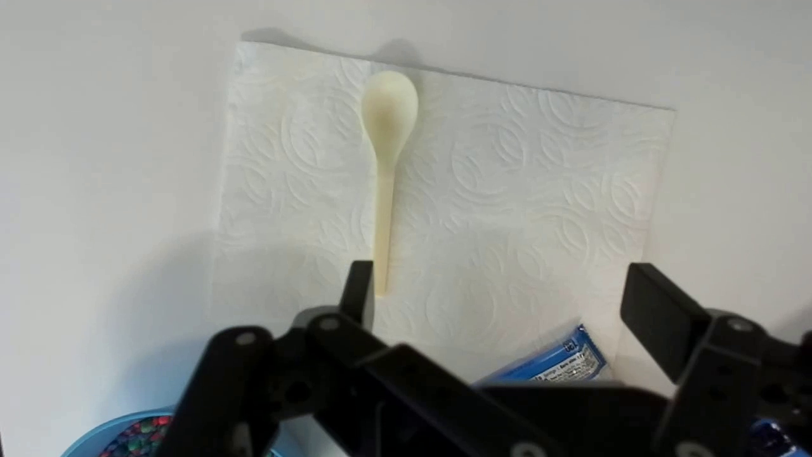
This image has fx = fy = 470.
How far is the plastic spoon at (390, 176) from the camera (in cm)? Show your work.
Real span ≈ 11.5 cm
Edges: (390, 70), (390, 251)
Span in pixels = 251 − 70 = 181 px
Distance from the camera = focal length × real span / span in pixels = 470 × 11.5 / 181 = 29.9 cm
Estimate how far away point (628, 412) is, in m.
0.088
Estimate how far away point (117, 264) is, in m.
0.315
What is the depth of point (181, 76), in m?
0.291
